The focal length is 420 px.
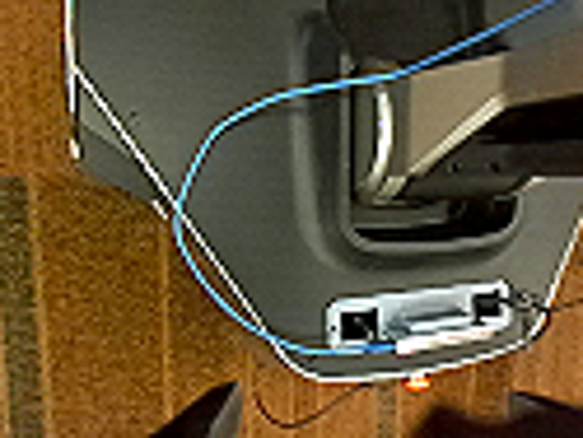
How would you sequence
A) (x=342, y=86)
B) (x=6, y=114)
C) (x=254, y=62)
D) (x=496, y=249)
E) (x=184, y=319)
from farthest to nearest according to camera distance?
1. (x=184, y=319)
2. (x=6, y=114)
3. (x=496, y=249)
4. (x=254, y=62)
5. (x=342, y=86)

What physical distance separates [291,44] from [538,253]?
1.208ft

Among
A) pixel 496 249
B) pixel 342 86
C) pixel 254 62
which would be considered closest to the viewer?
pixel 342 86

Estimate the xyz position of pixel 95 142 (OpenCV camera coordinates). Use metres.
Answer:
(-0.173, -0.068, 0.379)

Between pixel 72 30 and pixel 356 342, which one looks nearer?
pixel 72 30

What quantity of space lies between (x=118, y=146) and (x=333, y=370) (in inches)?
11.41

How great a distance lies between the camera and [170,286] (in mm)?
701

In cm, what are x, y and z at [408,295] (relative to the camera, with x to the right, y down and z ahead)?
(12.2, 8.1, 44.1)

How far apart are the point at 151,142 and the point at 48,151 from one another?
356mm

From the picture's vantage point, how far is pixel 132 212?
2.209 feet

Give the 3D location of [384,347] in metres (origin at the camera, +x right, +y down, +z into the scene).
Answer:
(0.092, 0.126, 0.414)

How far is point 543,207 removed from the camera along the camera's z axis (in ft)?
1.614

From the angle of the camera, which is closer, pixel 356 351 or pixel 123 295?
pixel 356 351

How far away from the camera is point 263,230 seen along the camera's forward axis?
0.392 meters

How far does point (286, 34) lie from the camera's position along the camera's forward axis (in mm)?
395

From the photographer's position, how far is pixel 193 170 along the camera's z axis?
0.366 metres

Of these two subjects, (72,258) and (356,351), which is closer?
(356,351)

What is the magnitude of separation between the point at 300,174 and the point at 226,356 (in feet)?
1.517

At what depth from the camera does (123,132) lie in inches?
14.18

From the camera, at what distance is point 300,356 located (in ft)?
1.362

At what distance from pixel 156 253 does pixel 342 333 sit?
38.2cm

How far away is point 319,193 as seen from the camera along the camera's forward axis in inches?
15.38

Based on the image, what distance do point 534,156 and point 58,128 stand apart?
62.7 centimetres
